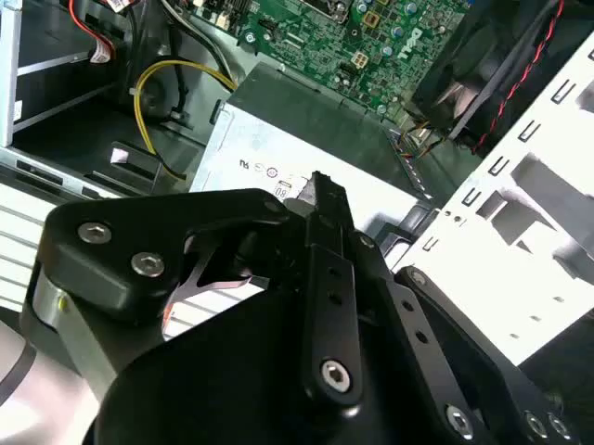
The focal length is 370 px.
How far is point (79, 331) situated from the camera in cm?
7.3

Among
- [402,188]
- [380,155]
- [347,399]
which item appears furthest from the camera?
[380,155]

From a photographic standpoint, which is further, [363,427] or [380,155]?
[380,155]

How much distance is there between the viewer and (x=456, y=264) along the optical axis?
0.45 m

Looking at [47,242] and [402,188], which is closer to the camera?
[47,242]

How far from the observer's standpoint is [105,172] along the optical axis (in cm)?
22.5

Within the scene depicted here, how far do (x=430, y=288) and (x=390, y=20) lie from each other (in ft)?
0.86

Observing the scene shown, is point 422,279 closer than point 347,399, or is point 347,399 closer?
point 347,399

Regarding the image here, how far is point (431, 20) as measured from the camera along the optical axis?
0.30 metres

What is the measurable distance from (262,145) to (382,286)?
0.14m

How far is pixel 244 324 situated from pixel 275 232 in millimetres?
41

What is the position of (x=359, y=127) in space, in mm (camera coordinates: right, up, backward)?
(53, 76, -304)

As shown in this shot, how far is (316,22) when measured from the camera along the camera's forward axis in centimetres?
30.3

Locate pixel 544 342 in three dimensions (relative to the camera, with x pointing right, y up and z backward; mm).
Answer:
(351, -174, -513)

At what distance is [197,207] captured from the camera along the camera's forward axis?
100 mm

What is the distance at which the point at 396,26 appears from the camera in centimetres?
30.1

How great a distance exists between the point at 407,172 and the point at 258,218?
0.590 ft

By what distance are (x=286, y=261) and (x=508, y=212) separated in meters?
0.36

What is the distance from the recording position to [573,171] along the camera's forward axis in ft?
1.22

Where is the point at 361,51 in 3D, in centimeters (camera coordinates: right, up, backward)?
(5.6, 14.4, -31.3)

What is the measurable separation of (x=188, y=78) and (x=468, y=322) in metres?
0.32

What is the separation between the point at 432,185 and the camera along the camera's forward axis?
0.26m

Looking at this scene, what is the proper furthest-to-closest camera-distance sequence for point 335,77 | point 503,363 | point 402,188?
point 335,77, point 402,188, point 503,363
